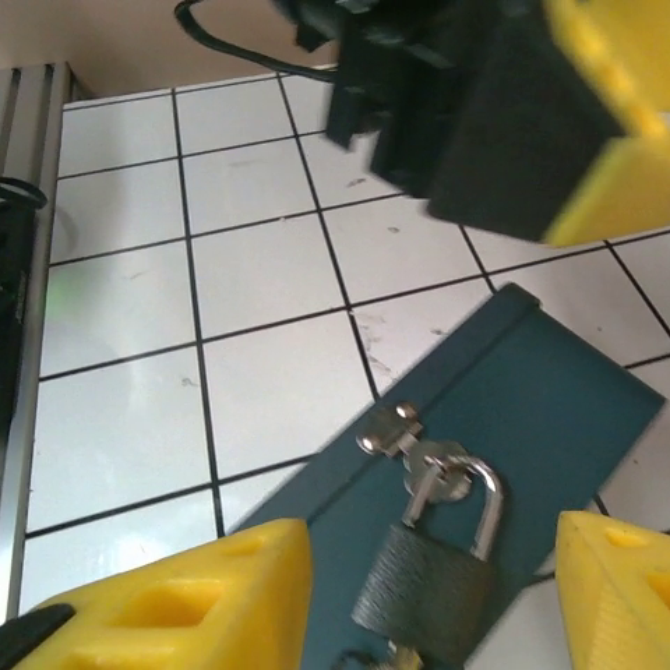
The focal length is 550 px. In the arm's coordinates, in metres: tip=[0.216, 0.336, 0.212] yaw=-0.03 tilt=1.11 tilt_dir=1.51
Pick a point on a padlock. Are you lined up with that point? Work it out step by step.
Padlock: pixel (426, 589)
Where the gripper would land if lowered straight down: (417, 619)
Error right in the image ≈ 0.003 m
Error up in the image ≈ 0.008 m
Image right, in the arm's axes = (cos(yaw), sin(yaw)) = (cos(-0.03), sin(-0.03)) = (1.000, -0.030)
Image up, in the arm's axes = (-sin(yaw), cos(yaw)) = (0.030, 1.000)
Move = error right × image right + error up × image up = 0.003 × (1.000, -0.030) + 0.008 × (0.030, 1.000) = (0.003, 0.008) m
Target = tip + move = (0.216, 0.336) + (0.003, 0.008) = (0.219, 0.344) m
Length of the move = √(0.003² + 0.008²) = 0.009 m
Lined up (within 0.02 m)? 0.009 < 0.02, so yes
